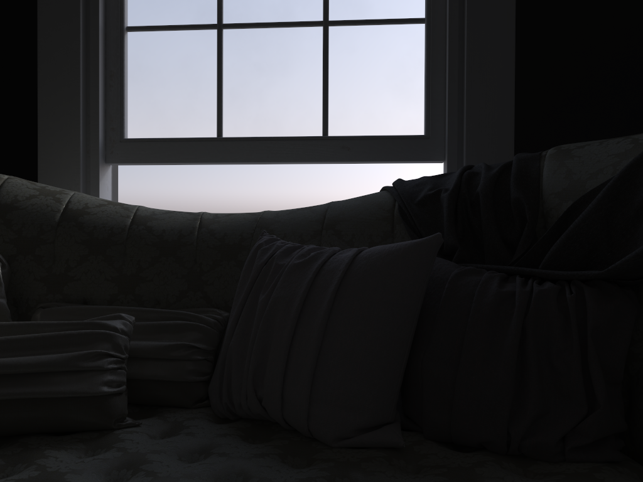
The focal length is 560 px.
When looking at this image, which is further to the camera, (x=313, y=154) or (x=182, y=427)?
(x=313, y=154)

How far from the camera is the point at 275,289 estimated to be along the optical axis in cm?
127

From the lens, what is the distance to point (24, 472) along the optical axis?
3.23 feet

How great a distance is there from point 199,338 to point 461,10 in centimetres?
157

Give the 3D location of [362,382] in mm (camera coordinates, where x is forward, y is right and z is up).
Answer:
(1126, 83, -264)

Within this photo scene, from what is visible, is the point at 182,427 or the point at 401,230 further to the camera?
the point at 401,230

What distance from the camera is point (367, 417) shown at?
112 centimetres

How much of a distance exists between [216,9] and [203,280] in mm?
1256

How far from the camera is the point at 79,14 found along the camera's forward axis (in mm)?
2182

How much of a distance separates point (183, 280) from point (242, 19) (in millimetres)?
1211

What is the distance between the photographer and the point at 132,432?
1188 millimetres

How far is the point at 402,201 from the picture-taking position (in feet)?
5.16

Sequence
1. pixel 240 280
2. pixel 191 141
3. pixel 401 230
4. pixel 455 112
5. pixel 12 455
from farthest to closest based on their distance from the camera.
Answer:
pixel 191 141
pixel 455 112
pixel 401 230
pixel 240 280
pixel 12 455

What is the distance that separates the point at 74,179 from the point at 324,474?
170 cm

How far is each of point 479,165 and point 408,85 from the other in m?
0.72

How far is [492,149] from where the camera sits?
80.9 inches

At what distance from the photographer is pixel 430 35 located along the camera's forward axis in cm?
215

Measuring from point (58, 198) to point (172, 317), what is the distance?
0.60 meters

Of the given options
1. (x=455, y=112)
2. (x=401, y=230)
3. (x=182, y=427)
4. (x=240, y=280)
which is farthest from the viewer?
(x=455, y=112)

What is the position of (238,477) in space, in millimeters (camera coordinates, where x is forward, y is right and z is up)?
(991, -147, -401)

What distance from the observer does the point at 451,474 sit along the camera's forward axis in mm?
979

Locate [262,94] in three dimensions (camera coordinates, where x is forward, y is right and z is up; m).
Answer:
(2.24, -0.24, 0.63)

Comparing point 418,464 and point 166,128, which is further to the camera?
point 166,128
